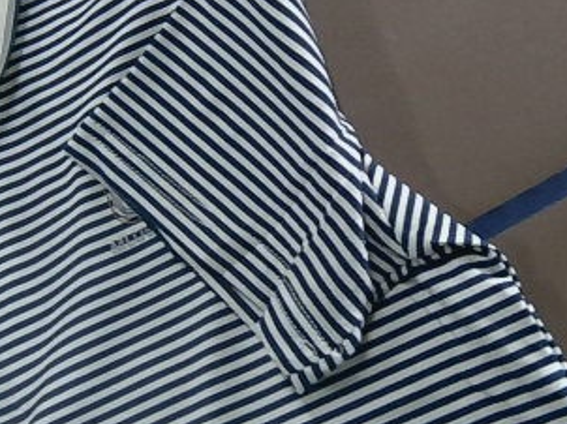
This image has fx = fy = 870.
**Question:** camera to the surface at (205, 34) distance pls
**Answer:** Around 392 mm.

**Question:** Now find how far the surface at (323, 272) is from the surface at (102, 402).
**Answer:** Looks like 122 mm.

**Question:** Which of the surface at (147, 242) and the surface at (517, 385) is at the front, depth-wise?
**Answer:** Should be the surface at (517, 385).

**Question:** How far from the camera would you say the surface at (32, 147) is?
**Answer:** Roughly 423 mm from the viewpoint.

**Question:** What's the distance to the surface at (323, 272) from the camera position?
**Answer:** Approximately 345 mm.

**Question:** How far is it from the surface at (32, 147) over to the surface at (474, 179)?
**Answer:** That's roughly 212 mm.

